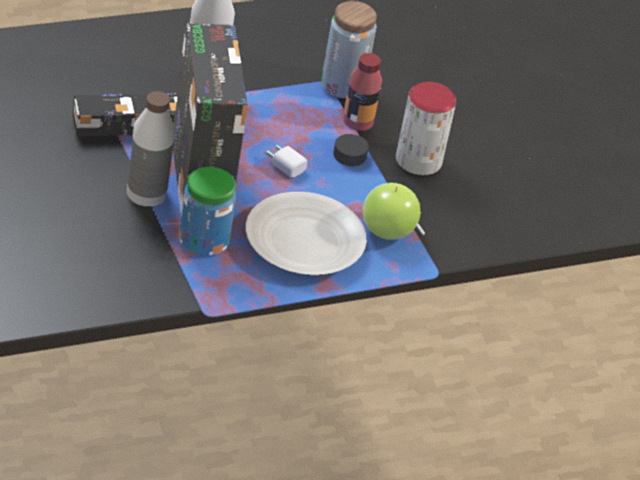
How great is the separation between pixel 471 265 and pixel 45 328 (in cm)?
59.2

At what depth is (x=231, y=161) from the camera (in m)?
3.09

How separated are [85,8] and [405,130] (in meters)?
1.75

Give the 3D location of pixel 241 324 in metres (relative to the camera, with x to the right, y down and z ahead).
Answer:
(-0.142, 0.153, 4.240)

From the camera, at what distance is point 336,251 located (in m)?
3.14

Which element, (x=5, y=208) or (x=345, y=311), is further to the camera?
(x=345, y=311)

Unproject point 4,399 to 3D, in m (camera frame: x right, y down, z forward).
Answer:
(-0.542, 0.274, 4.025)

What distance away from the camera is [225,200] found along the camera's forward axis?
3044 millimetres

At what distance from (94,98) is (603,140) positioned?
0.74 m

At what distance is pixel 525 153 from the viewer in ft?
11.02

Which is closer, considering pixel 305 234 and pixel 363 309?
pixel 305 234

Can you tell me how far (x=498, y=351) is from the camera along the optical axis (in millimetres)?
4281

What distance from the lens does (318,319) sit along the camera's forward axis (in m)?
4.28

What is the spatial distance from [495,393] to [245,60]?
1034 mm

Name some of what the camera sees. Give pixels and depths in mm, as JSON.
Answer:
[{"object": "plug", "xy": [288, 161], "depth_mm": 3233}, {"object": "can", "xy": [425, 128], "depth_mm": 3227}]

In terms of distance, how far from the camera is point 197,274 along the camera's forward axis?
3.08 metres

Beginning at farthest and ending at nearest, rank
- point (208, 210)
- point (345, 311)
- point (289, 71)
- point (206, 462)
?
point (345, 311)
point (206, 462)
point (289, 71)
point (208, 210)

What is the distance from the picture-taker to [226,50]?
3.10 m
